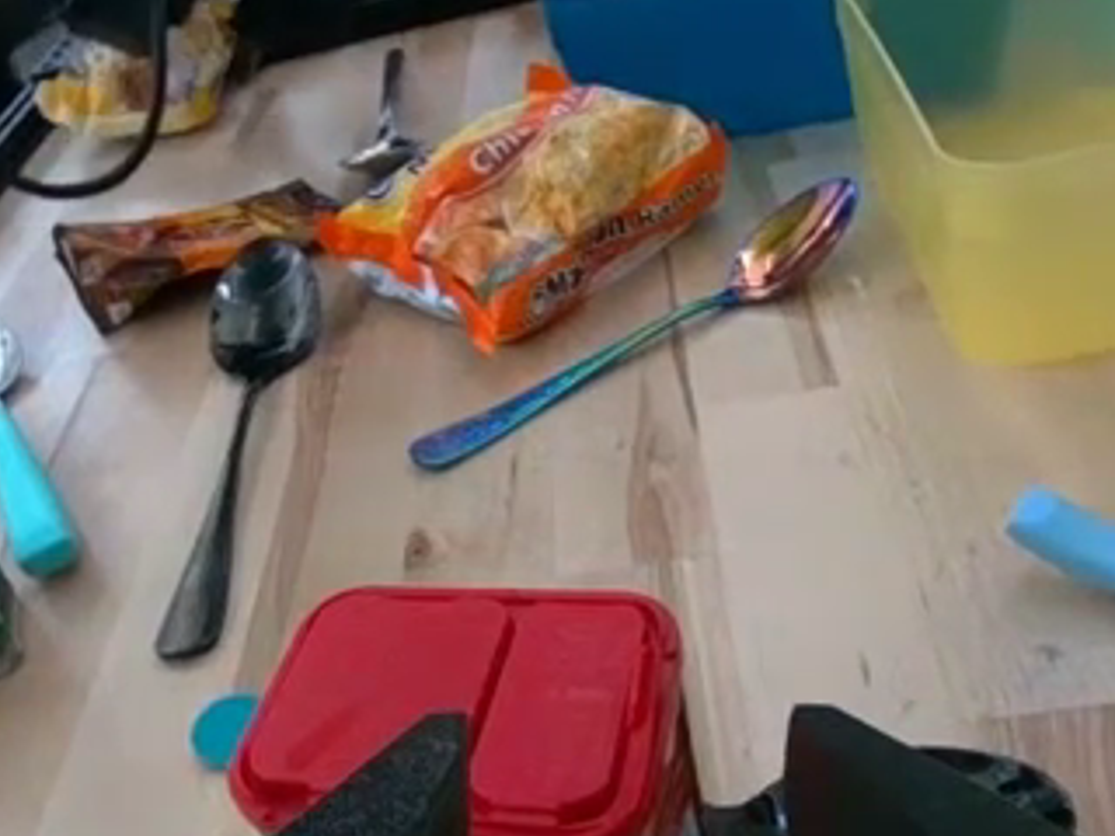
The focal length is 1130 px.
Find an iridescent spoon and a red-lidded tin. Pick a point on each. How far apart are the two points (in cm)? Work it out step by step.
Iridescent spoon: at (799, 235), depth ≈ 37.2 cm
Red-lidded tin: at (552, 663), depth ≈ 17.1 cm
Difference in the image plane ≈ 15.0 cm
Depth difference = 37.2 - 17.1 = 20.1 cm
Distance = √(difference in the image plane² + depth difference²) = √(15.0² + 20.1²) = 25.1 cm
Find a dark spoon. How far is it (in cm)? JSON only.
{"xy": [263, 325], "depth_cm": 41.7}
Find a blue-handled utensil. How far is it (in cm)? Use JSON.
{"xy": [1099, 552], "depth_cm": 24.9}
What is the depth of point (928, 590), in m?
0.270
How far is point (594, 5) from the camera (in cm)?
44.1
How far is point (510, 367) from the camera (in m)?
0.382
